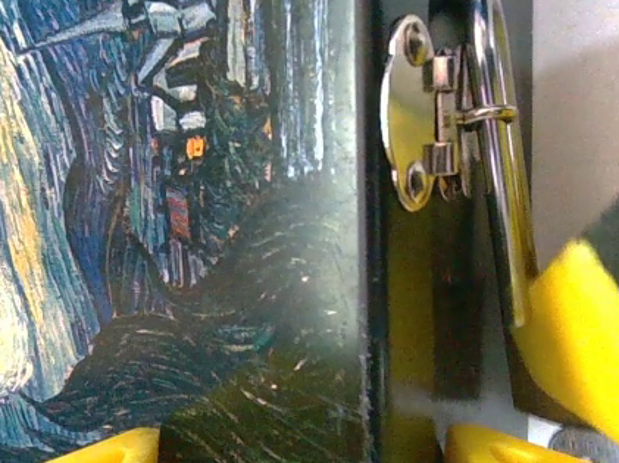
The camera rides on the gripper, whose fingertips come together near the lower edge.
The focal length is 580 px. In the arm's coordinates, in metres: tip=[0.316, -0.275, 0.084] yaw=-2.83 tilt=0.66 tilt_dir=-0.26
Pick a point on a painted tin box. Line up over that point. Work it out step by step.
Painted tin box: pixel (94, 187)
Spot straight below the gripper: (310, 459)
Gap right in the image ≈ -0.029 m
Gap up in the image ≈ 0.045 m
Image right, in the arm's axes = (cos(yaw), sin(yaw)) = (cos(-2.83), sin(-2.83)) = (-0.952, -0.307)
Image up, in the arm's axes = (-sin(yaw), cos(yaw)) = (0.307, -0.952)
Move = gap right × image right + gap up × image up = -0.029 × (-0.952, -0.307) + 0.045 × (0.307, -0.952) = (0.041, -0.034) m
Goal = tip + move = (0.316, -0.275) + (0.041, -0.034) = (0.357, -0.309) m
Distance to move = √(0.041² + (-0.034)²) = 0.053 m
Lined up already (within 0.02 m)? 0.053 ≥ 0.02, so no
